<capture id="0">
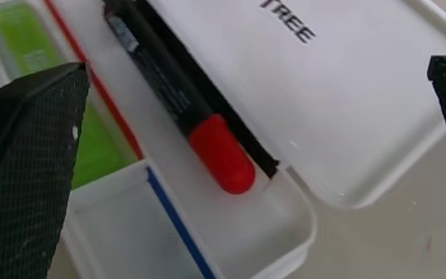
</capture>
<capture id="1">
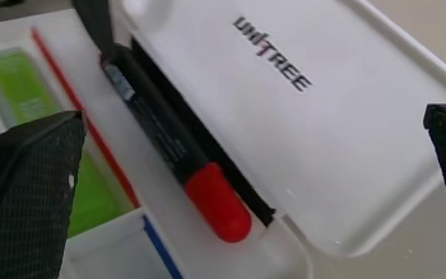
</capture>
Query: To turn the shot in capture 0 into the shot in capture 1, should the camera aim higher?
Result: yes
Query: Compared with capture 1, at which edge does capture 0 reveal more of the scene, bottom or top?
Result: bottom
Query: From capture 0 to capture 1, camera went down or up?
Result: up
